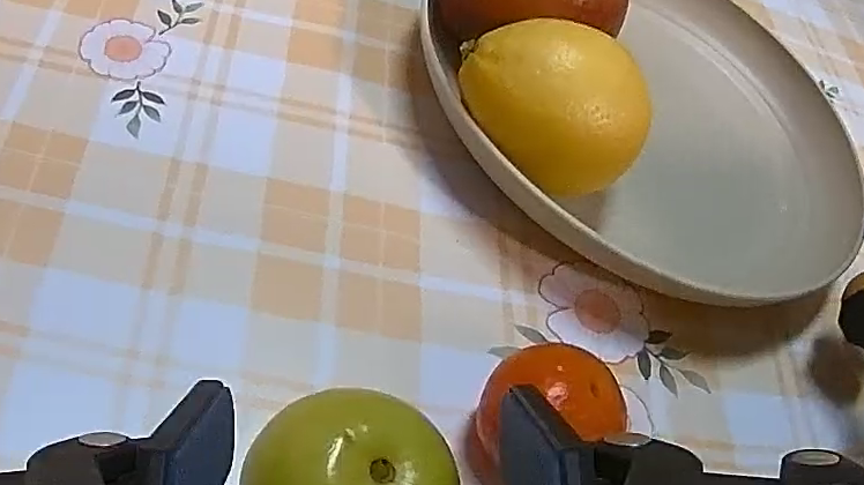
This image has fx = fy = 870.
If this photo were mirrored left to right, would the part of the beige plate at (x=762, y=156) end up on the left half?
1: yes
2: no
1: yes
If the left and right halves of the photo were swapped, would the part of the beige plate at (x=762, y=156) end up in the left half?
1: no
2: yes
2: yes
